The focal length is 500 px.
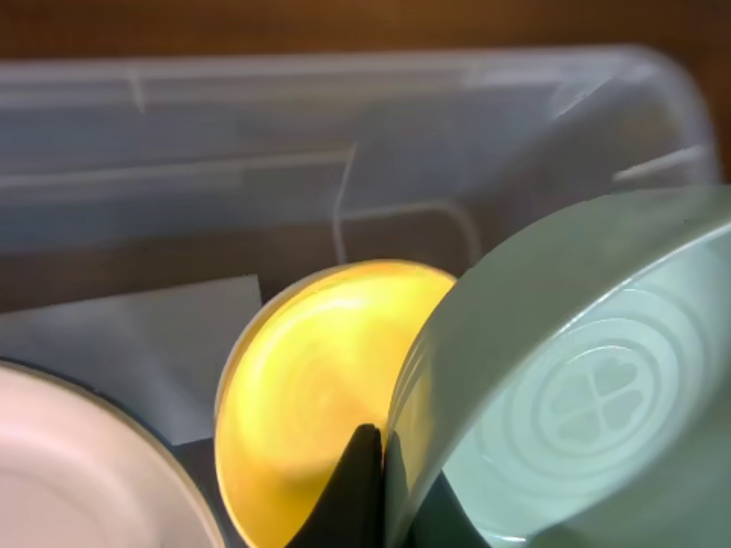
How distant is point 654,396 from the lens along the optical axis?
12.0 centimetres

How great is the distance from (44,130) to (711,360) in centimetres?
17.6

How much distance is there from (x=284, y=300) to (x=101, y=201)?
110 millimetres

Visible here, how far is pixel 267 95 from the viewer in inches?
4.89

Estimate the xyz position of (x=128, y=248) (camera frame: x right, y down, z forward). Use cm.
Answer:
(-10.9, -1.2, 23.4)

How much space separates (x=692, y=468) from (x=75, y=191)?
259mm

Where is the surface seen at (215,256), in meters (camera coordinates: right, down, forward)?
(-0.072, -0.008, 0.241)

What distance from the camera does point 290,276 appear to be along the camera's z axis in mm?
248

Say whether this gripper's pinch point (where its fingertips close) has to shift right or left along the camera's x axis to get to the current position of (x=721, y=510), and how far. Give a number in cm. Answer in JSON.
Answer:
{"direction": "right", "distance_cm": 8.7}

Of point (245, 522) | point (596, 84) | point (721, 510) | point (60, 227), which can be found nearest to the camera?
point (721, 510)

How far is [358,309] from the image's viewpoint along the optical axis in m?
0.212

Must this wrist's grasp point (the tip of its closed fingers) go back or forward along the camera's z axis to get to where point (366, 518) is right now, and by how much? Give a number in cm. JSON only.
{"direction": "back", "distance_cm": 3.4}

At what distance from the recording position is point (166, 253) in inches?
9.34

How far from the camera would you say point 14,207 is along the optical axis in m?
0.226

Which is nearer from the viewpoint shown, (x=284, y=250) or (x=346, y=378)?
(x=346, y=378)

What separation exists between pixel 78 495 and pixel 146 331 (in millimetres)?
71

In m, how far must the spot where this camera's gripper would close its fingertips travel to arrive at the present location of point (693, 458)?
0.088

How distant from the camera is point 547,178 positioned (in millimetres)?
200

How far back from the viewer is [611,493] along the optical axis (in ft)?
0.421

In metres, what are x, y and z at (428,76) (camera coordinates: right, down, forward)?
(0.017, -0.052, 0.131)

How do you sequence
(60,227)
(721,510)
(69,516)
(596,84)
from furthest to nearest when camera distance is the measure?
(60,227) > (69,516) > (596,84) > (721,510)

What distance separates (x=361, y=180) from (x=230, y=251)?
7.7cm

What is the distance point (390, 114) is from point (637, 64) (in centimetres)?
7.5

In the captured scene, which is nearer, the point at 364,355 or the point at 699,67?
the point at 364,355

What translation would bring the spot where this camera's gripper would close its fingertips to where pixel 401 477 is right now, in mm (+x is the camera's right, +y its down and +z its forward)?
(1, -5, -25)

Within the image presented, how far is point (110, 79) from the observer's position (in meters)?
0.115

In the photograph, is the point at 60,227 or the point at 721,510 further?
the point at 60,227
